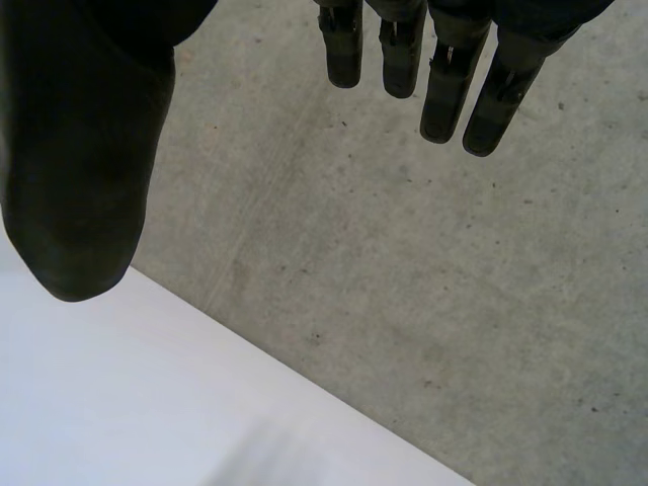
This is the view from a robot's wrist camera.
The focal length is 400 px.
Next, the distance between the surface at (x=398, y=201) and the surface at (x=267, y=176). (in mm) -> 235
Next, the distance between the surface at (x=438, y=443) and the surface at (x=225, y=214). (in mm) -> 548
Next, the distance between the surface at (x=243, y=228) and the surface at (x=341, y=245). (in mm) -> 184
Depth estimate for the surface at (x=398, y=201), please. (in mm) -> 667
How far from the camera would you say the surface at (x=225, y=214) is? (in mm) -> 739
